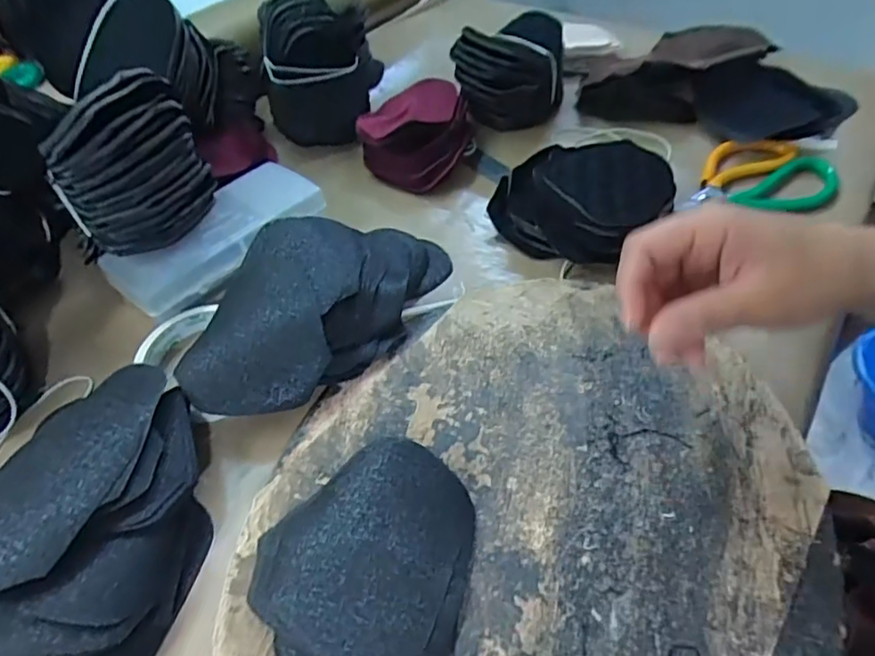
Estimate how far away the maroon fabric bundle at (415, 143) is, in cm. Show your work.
Edges: (365, 165), (466, 105)
Actual span ≈ 11.2 cm
Span in pixels = √((466 − 365)² + (165 − 105)²) = 117 px
Focal length ≈ 580 px
Depth = focal length × actual span / span in pixels = 580 × 11.2 / 117 = 55.5 cm
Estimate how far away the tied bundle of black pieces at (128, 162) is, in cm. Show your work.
Edges: (81, 98), (177, 242)
Actual span ≈ 11.7 cm
Span in pixels = √((177 − 81)² + (242 − 98)²) = 173 px
Depth = focal length × actual span / span in pixels = 580 × 11.7 / 173 = 39.2 cm
